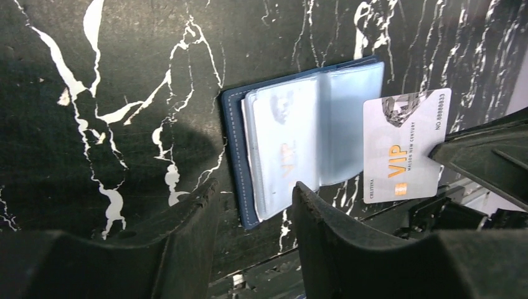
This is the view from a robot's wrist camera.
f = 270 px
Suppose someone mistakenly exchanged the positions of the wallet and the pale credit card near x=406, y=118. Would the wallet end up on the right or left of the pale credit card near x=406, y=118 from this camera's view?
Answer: Right.
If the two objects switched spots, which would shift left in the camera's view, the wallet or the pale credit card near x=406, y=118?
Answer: The pale credit card.
